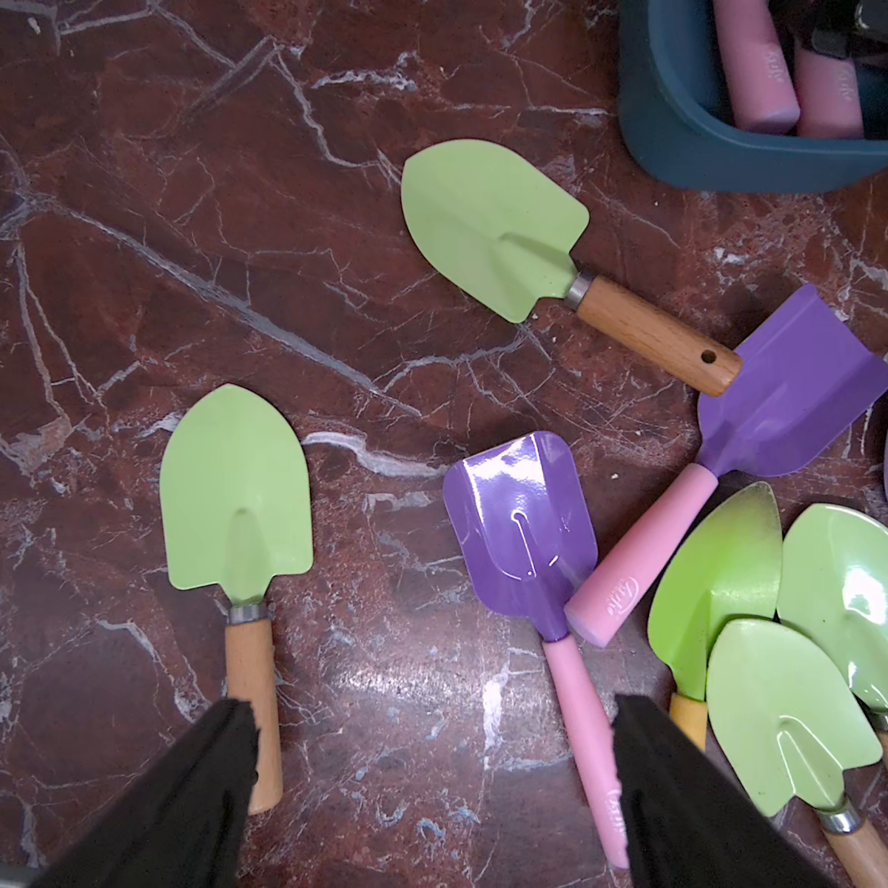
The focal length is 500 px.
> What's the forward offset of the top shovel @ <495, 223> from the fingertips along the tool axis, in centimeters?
22.3 centimeters
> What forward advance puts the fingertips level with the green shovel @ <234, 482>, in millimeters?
160 millimeters
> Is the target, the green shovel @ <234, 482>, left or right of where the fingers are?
left
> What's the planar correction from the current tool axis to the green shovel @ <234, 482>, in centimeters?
left: 10.2 centimeters, down: 4.7 centimeters
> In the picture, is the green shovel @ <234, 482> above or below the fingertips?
above
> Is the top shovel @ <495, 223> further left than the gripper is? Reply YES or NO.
NO
